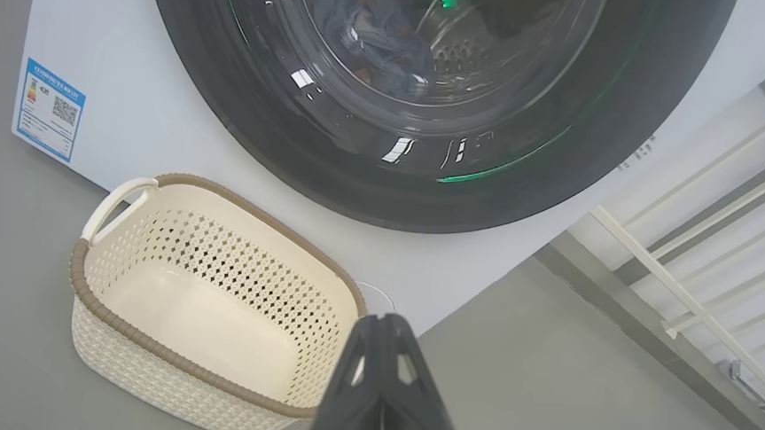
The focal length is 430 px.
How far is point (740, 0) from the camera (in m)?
0.332
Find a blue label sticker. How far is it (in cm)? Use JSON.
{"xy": [52, 101], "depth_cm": 45.4}
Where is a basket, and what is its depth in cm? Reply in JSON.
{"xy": [218, 307], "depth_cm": 56.2}
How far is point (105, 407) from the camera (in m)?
0.416
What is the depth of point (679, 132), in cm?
41.0
